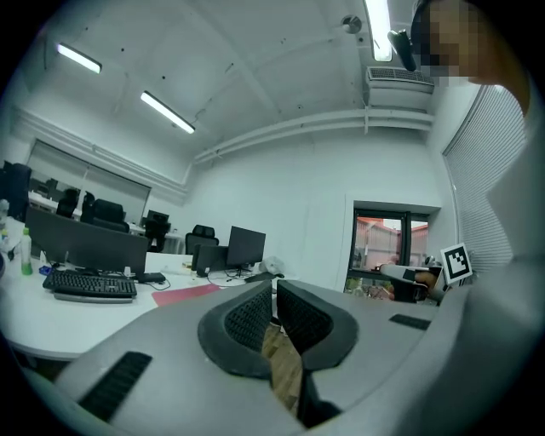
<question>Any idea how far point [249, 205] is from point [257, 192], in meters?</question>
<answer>0.26 metres</answer>
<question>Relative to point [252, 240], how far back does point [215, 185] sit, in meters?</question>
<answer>1.52 metres</answer>
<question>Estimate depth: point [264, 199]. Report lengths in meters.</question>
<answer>2.10 metres</answer>
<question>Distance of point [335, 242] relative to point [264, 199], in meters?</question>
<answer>1.26 metres</answer>
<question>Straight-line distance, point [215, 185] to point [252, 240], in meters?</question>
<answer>2.19 metres</answer>
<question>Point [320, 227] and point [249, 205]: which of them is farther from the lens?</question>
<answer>point [249, 205]</answer>
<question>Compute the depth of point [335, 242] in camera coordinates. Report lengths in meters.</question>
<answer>1.45 metres</answer>
